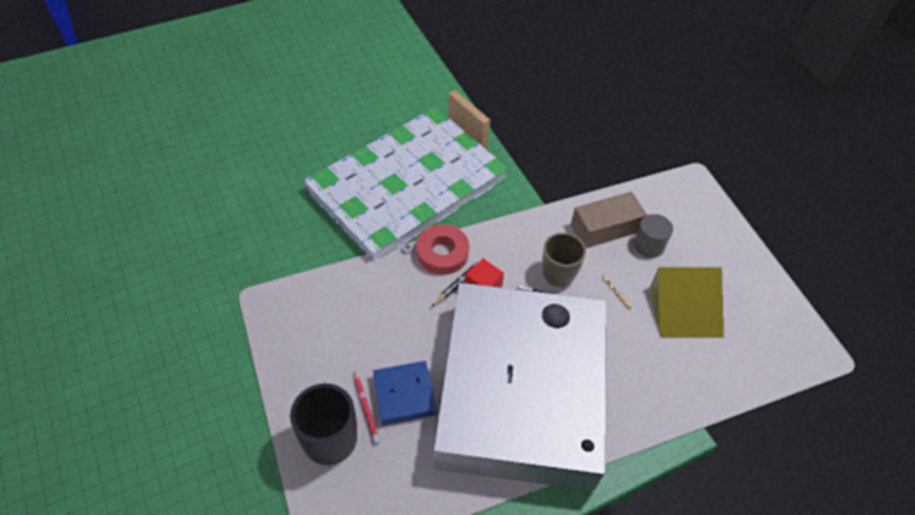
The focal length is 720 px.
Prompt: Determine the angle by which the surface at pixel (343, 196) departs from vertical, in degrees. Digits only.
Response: 90

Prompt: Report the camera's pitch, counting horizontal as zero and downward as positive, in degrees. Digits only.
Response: 54

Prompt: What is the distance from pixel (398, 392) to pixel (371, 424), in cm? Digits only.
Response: 4.7

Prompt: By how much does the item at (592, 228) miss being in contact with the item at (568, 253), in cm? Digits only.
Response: 3.0

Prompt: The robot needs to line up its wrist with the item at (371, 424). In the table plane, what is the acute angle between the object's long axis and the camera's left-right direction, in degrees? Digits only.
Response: 70

